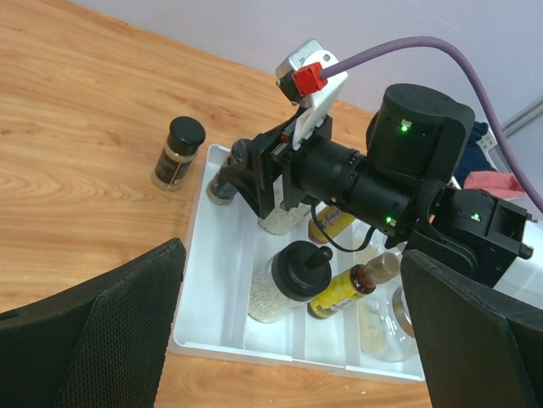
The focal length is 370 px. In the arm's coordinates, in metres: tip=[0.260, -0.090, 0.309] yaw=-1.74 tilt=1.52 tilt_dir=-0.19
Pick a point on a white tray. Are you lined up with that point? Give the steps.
White tray: pixel (216, 333)
Spot straight below the gripper: (152, 383)
Offset right in the picture: about 0.058 m
Offset up in the picture: about 0.060 m
Picture right, in the arm's axes = (cos(yaw), sin(yaw)) = (cos(-1.74), sin(-1.74)) = (-0.168, -0.986)
Picture up, in the arm's axes = (-sin(yaw), cos(yaw)) = (0.986, -0.168)
Move = offset right * picture right + offset up * picture up = 0.058 * (-0.168, -0.986) + 0.060 * (0.986, -0.168) = (0.049, -0.067) m
Goal = tip + move = (0.260, -0.090) + (0.049, -0.067) = (0.309, -0.157) m
Length of the move = sqrt(0.049^2 + (-0.067)^2) = 0.083 m
Lined up (within 0.02 m)? 0.083 >= 0.02, so no
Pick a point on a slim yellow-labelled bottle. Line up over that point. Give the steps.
Slim yellow-labelled bottle: pixel (336, 220)
Spot straight below the gripper: (152, 383)
Offset right in the picture: about 0.182 m
Offset up in the picture: about 0.217 m
Picture right, in the arm's axes = (cos(yaw), sin(yaw)) = (cos(-1.74), sin(-1.74)) = (-0.168, -0.986)
Picture up, in the arm's axes = (-sin(yaw), cos(yaw)) = (0.986, -0.168)
Move = offset right * picture right + offset up * picture up = 0.182 * (-0.168, -0.986) + 0.217 * (0.986, -0.168) = (0.183, -0.216) m
Goal = tip + move = (0.260, -0.090) + (0.183, -0.216) = (0.443, -0.306) m
Length of the move = sqrt(0.183^2 + (-0.216)^2) = 0.283 m
Lined up before the move (within 0.02 m)? 0.283 >= 0.02, so no
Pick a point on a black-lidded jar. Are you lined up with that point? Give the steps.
Black-lidded jar: pixel (186, 135)
Spot straight below the gripper: (152, 383)
Offset right in the picture: about -0.042 m (measured parallel to the ground, though from here the point appears right of the landing spot)
Offset up in the picture: about 0.229 m
Picture right, in the arm's axes = (cos(yaw), sin(yaw)) = (cos(-1.74), sin(-1.74)) = (-0.168, -0.986)
Picture up, in the arm's axes = (-sin(yaw), cos(yaw)) = (0.986, -0.168)
Move = offset right * picture right + offset up * picture up = -0.042 * (-0.168, -0.986) + 0.229 * (0.986, -0.168) = (0.233, 0.003) m
Goal = tip + move = (0.260, -0.090) + (0.233, 0.003) = (0.493, -0.087) m
Length of the move = sqrt(0.233^2 + 0.003^2) = 0.233 m
Lined up (within 0.02 m)? 0.233 >= 0.02, so no
